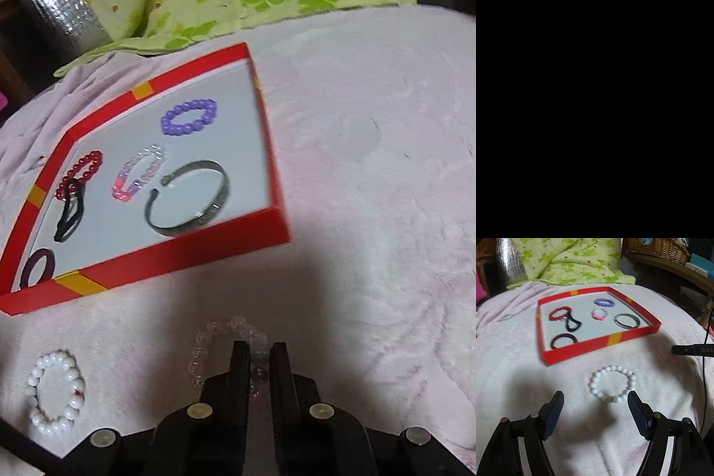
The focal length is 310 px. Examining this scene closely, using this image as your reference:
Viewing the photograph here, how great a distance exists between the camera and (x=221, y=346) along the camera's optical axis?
5.80 inches

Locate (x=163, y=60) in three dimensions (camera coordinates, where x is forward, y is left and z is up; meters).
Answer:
(0.498, 0.140, 0.330)

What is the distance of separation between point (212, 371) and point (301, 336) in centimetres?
4.7

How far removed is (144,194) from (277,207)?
12.8 centimetres

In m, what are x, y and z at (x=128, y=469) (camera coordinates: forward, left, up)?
(0.059, 0.029, -0.057)

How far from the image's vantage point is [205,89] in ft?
1.02

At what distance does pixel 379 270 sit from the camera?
14.2 cm

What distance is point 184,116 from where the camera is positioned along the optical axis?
11.35 inches

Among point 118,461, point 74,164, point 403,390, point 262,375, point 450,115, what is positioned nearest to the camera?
point 118,461

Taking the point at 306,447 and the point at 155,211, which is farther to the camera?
the point at 155,211

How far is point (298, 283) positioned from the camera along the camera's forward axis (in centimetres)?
15.3

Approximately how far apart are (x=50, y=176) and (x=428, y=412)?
418 mm

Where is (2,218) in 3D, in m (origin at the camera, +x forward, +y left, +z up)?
(0.404, 0.387, 0.043)

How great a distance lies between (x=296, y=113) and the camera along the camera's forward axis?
9.42 inches

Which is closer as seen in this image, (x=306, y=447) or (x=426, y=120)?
(x=306, y=447)

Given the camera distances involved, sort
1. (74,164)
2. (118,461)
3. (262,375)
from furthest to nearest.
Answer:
1. (74,164)
2. (262,375)
3. (118,461)

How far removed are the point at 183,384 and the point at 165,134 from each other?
22.4 centimetres

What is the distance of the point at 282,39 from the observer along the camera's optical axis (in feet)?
1.23

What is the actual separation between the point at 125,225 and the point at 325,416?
195 millimetres

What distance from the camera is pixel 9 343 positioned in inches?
8.74

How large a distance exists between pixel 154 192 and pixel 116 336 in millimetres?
108

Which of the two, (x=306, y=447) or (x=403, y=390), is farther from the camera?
(x=403, y=390)

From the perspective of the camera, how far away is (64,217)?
26.7 cm
